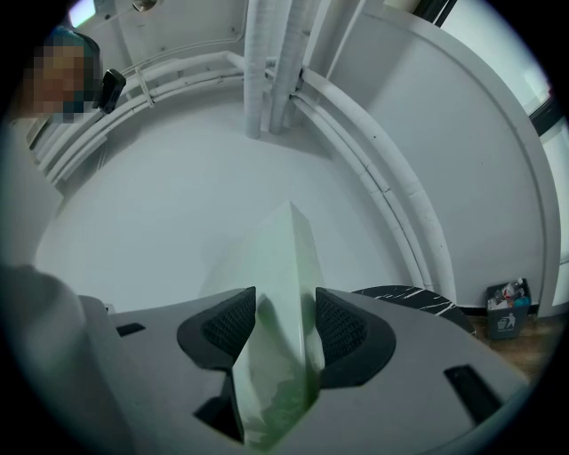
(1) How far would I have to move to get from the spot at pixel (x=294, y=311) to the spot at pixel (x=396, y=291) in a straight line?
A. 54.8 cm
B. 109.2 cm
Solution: A. 54.8 cm
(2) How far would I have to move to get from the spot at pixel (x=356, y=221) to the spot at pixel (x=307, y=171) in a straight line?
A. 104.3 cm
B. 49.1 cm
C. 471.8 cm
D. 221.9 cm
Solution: B. 49.1 cm
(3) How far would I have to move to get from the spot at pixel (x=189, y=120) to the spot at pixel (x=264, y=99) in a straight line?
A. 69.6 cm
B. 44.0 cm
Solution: A. 69.6 cm
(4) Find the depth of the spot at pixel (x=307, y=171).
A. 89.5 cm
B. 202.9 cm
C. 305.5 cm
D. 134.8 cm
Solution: A. 89.5 cm
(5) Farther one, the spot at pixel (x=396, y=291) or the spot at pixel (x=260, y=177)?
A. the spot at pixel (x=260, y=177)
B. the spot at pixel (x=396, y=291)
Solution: A. the spot at pixel (x=260, y=177)
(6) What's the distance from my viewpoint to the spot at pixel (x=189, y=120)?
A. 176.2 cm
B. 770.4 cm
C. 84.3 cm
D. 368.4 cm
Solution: C. 84.3 cm
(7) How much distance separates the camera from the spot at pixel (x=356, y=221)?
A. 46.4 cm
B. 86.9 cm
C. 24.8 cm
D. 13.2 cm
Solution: B. 86.9 cm
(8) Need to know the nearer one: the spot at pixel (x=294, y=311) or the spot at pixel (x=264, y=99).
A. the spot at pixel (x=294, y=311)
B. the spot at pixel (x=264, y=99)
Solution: A. the spot at pixel (x=294, y=311)
